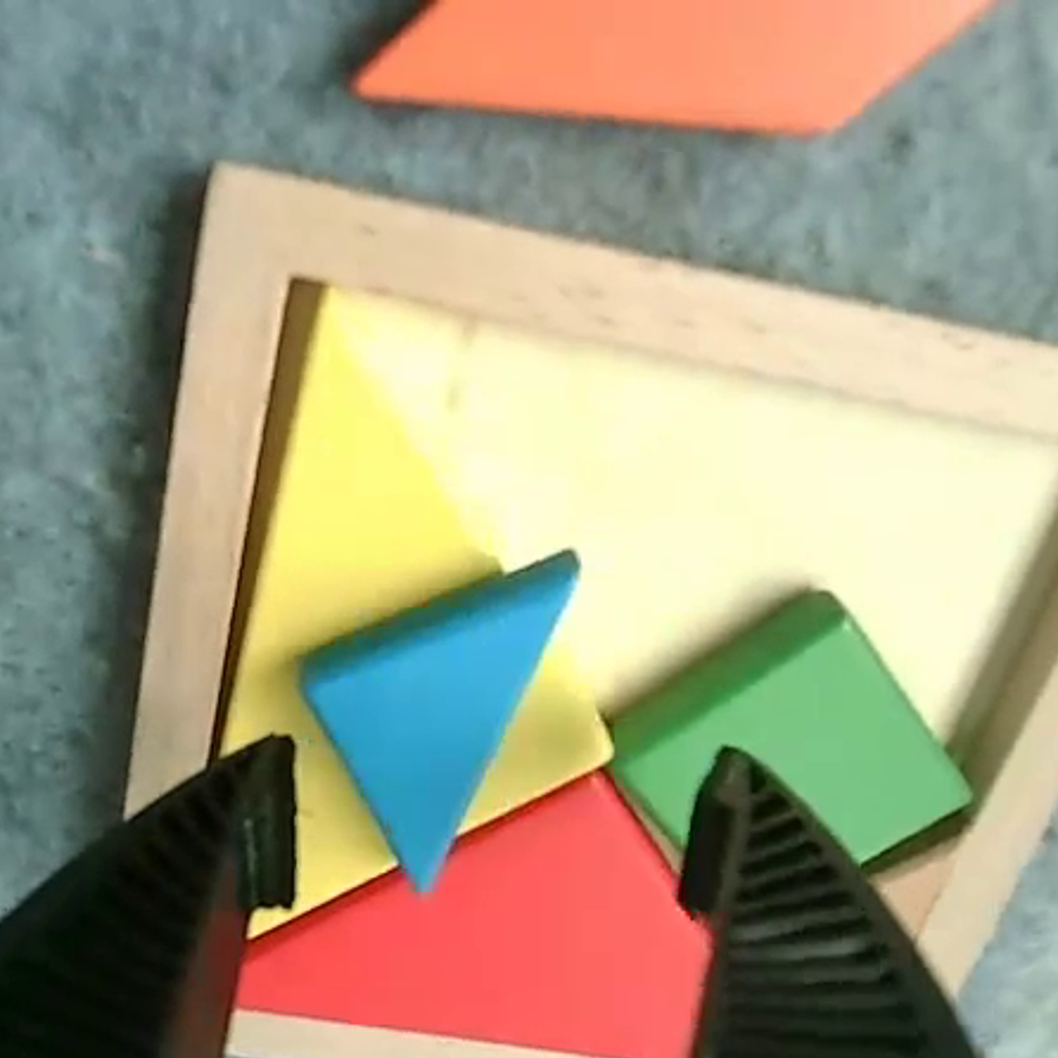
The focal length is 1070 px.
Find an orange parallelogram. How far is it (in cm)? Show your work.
Location: (679, 60)
Edge pixels: (361, 67), (916, 67)
Apparent span = 916 − 361 = 555 px
Actual span ≈ 5.4 cm
Distance from the camera = focal length × actual span ÷ apparent span = 1070 × 5.4 ÷ 555 = 10.4 cm
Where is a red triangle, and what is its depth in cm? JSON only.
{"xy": [506, 938], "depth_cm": 14.5}
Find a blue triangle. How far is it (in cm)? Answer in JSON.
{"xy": [442, 691], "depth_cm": 11.8}
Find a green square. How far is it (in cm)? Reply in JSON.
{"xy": [795, 724], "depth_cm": 13.2}
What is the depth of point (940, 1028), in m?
0.080
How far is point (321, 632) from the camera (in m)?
0.127
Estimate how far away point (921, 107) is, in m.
0.114
